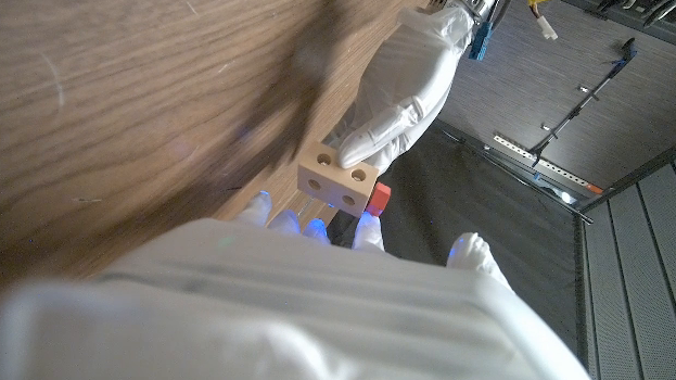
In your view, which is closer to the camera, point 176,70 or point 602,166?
point 176,70

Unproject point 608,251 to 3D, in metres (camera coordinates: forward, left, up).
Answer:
(1.541, -1.786, -0.376)

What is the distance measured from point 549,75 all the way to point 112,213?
226.0 cm

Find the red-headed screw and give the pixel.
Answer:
[379, 195]

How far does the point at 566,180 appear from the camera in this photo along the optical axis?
6.304 feet

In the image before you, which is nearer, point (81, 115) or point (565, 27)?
point (81, 115)

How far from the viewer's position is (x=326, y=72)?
0.970 ft

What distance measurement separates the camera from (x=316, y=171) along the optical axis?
21.2 cm

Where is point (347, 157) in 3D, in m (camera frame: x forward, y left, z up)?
(0.215, -0.009, 0.026)

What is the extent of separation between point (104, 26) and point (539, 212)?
4.086 ft

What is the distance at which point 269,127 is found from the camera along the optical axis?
247mm

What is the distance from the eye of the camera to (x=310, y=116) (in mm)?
316

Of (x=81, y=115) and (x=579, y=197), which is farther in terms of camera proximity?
(x=579, y=197)

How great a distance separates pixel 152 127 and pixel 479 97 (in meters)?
2.293

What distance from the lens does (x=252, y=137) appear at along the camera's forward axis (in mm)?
232

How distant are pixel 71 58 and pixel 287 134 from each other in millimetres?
186

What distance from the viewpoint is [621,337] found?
121.5cm

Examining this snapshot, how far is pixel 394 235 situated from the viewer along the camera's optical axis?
2.529 ft
